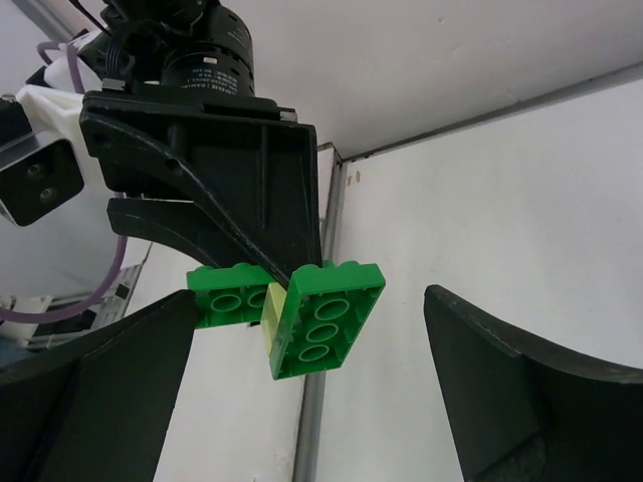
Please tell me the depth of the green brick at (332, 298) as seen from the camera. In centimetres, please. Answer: Its depth is about 13.9 cm.
